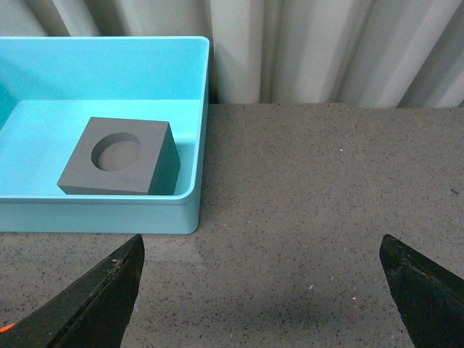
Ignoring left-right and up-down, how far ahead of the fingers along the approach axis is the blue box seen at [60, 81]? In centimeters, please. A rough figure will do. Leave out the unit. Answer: 36
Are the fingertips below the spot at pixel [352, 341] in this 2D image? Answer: no
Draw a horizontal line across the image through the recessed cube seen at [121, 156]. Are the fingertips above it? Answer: no
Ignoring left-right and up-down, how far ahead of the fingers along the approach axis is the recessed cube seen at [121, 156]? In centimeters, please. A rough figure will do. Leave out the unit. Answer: 19
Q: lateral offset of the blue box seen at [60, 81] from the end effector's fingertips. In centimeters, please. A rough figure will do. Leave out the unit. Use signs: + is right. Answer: -26
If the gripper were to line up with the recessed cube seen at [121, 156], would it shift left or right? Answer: left
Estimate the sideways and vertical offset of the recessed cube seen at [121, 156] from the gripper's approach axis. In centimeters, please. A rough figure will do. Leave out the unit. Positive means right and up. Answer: -12, -6
